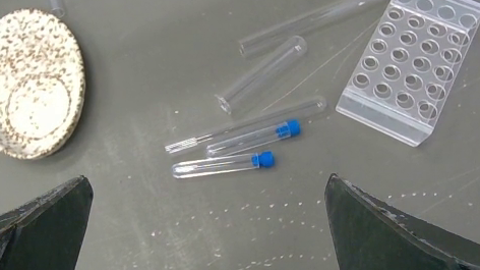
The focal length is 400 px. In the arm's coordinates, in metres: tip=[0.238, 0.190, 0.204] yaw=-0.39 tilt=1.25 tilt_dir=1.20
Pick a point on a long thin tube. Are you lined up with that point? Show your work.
Long thin tube: at (311, 106)
Going straight down, the gripper lands at: (226, 244)
Error right in the picture ≈ 0.078 m
Error up in the picture ≈ 0.120 m
Picture right, in the arm's axes = (cos(yaw), sin(yaw)) = (cos(-0.39), sin(-0.39)) = (0.925, -0.380)
Picture up, in the arm's axes = (-sin(yaw), cos(yaw)) = (0.380, 0.925)
Move = error right × picture right + error up × picture up = 0.078 × (0.925, -0.380) + 0.120 × (0.380, 0.925) = (0.118, 0.081) m
Goal = tip + move = (0.238, 0.190) + (0.118, 0.081) = (0.356, 0.271) m
Distance to move = √(0.118² + 0.081²) = 0.143 m
Lined up (within 0.02 m)? 0.143 ≥ 0.02, so no
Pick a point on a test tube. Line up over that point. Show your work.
Test tube: at (286, 55)
Going straight down, the gripper lands at: (226, 244)
Error right in the picture ≈ 0.059 m
Error up in the picture ≈ 0.174 m
Picture right, in the arm's axes = (cos(yaw), sin(yaw)) = (cos(-0.39), sin(-0.39)) = (0.925, -0.380)
Picture up, in the arm's axes = (-sin(yaw), cos(yaw)) = (0.380, 0.925)
Move = error right × picture right + error up × picture up = 0.059 × (0.925, -0.380) + 0.174 × (0.380, 0.925) = (0.121, 0.139) m
Goal = tip + move = (0.238, 0.190) + (0.121, 0.139) = (0.359, 0.329) m
Distance to move = √(0.121² + 0.139²) = 0.184 m
Lined up before moving (within 0.02 m)? 0.184 ≥ 0.02, so no
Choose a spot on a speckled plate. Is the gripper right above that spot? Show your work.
Speckled plate: at (28, 65)
Going straight down, the gripper lands at: (226, 244)
Error right in the picture ≈ -0.196 m
Error up in the picture ≈ 0.175 m
Picture right, in the arm's axes = (cos(yaw), sin(yaw)) = (cos(-0.39), sin(-0.39)) = (0.925, -0.380)
Picture up, in the arm's axes = (-sin(yaw), cos(yaw)) = (0.380, 0.925)
Move = error right × picture right + error up × picture up = -0.196 × (0.925, -0.380) + 0.175 × (0.380, 0.925) = (-0.115, 0.236) m
Goal = tip + move = (0.238, 0.190) + (-0.115, 0.236) = (0.123, 0.426) m
Distance to move = √((-0.115)² + 0.236²) = 0.263 m
Lined up (within 0.02 m)? 0.263 ≥ 0.02, so no
